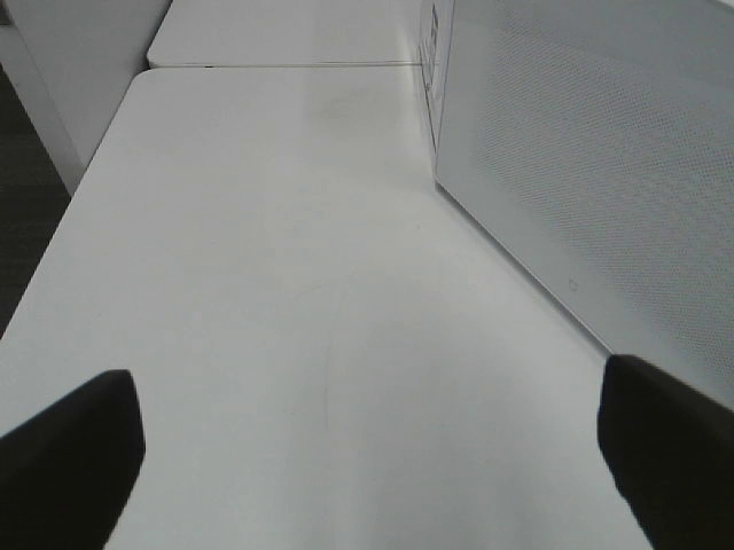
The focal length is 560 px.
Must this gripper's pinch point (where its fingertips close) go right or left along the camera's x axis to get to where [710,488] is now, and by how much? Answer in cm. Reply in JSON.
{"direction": "right", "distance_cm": 5.2}

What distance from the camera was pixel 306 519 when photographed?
340 millimetres

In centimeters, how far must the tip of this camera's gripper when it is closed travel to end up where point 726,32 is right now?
25.2

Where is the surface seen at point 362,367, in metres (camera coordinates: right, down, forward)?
(-0.001, 0.085, 0.409)

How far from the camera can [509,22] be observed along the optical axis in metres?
0.375

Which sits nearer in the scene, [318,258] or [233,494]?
[233,494]

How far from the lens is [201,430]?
37.9 centimetres

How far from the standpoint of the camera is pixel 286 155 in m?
0.577

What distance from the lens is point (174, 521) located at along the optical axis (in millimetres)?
341

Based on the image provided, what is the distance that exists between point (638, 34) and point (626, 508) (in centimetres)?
27.1

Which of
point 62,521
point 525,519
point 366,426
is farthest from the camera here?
point 366,426

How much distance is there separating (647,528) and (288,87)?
0.623 meters

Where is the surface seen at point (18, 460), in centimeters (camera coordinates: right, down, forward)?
(-5.1, 3.1, 8.3)

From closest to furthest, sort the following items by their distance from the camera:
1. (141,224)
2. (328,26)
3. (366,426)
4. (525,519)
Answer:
(525,519) < (366,426) < (141,224) < (328,26)

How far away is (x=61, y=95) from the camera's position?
1.716 feet

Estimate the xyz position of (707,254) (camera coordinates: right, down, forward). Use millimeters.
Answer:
(186, 3, 310)

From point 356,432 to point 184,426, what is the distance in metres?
0.115

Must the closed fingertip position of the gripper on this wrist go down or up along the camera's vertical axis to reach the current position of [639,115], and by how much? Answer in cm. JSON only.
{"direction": "up", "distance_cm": 10.6}

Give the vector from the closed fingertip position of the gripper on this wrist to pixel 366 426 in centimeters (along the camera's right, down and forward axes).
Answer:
(0.1, 8.6, 25.8)

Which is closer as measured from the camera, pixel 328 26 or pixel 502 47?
pixel 502 47

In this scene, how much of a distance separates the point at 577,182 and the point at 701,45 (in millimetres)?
118

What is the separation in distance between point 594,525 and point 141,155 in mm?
507

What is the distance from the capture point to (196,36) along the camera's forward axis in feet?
2.454

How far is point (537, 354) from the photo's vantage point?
415mm

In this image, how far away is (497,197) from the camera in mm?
460

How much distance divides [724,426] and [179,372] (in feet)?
1.235

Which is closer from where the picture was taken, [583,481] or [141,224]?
[583,481]
